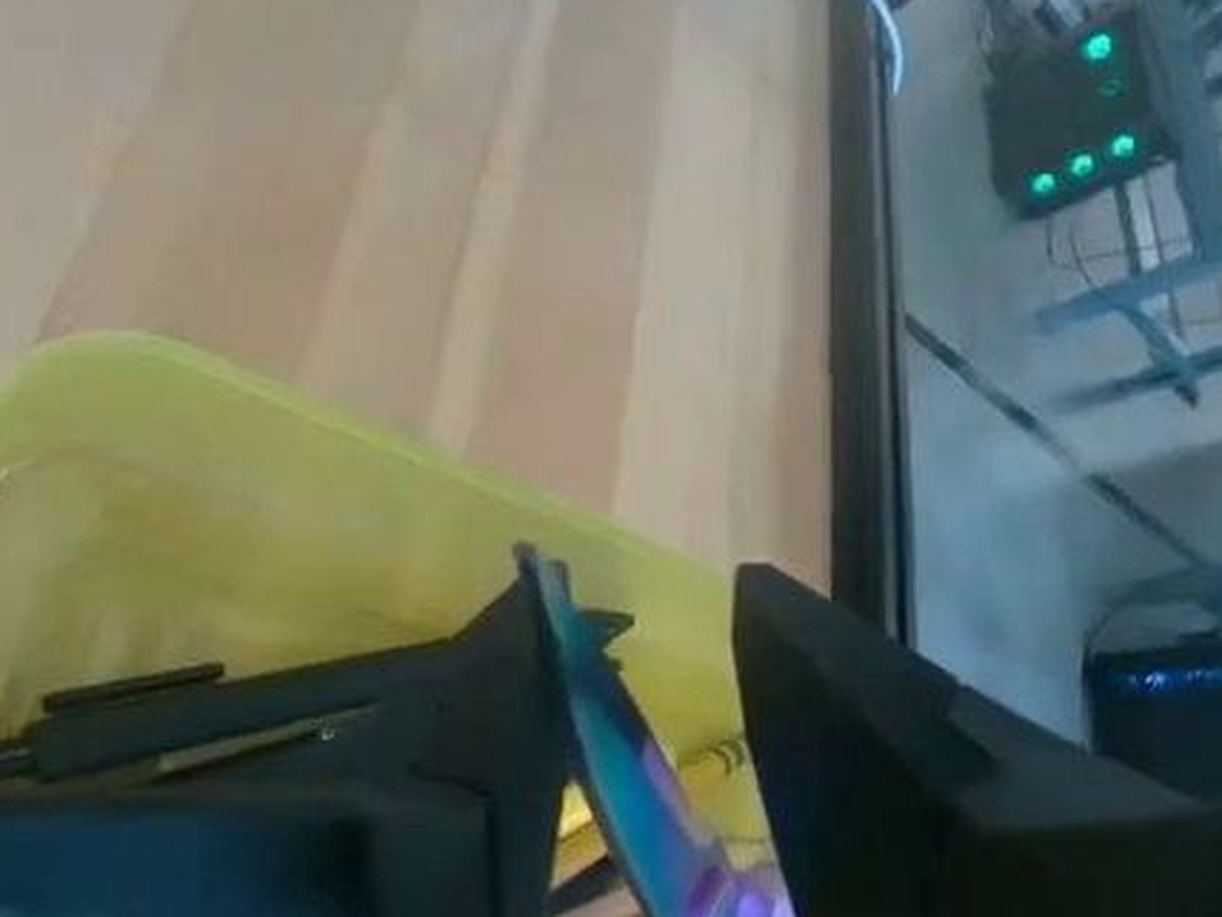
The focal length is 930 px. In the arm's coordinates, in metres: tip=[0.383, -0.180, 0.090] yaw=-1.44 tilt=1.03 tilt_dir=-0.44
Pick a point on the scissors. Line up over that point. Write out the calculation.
Scissors: at (623, 778)
Where the gripper would land: (280, 733)
Error right in the image ≈ -0.009 m (measured parallel to the ground, though from here the point appears right of the landing spot)
Error up in the image ≈ -0.018 m
Image right, in the arm's axes = (cos(yaw), sin(yaw)) = (cos(-1.44), sin(-1.44)) = (0.130, -0.991)
Image up, in the arm's axes = (-sin(yaw), cos(yaw)) = (0.991, 0.130)
Move = error right × image right + error up × image up = -0.009 × (0.130, -0.991) + (-0.018) × (0.991, 0.130) = (-0.019, 0.007) m
New position = tip + move = (0.383, -0.180) + (-0.019, 0.007) = (0.364, -0.173) m
Distance to move = √((-0.019)² + 0.007²) = 0.02025 m
Lined up before moving (within 0.02 m)? 0.02025 ≥ 0.02, so no
